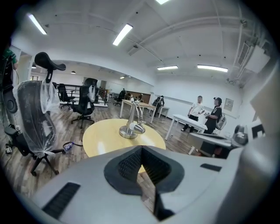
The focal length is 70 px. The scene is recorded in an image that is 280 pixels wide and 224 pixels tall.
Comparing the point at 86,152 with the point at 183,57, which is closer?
the point at 86,152

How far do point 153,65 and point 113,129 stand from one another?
4.641 m

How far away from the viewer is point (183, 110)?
3553 mm

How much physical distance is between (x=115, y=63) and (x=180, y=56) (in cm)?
333.7

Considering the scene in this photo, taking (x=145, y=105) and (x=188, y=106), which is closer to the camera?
(x=145, y=105)

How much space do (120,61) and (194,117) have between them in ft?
15.215

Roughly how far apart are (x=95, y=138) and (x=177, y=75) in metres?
4.994

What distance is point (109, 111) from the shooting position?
2935mm

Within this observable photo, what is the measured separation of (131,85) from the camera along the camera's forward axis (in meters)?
5.707

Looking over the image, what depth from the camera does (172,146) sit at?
1522mm

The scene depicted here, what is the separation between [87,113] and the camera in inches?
52.61

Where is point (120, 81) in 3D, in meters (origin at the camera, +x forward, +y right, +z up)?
(5.233, -1.731, 2.704)

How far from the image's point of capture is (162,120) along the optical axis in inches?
146.23

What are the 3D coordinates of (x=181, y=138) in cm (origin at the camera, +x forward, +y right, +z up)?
(203.7, 143.6, -90.3)

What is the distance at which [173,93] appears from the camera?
398.3cm

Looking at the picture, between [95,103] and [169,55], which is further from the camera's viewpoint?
[95,103]

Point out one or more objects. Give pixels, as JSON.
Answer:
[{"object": "lamp", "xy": [131, 124]}]

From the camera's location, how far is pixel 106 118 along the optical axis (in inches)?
86.26
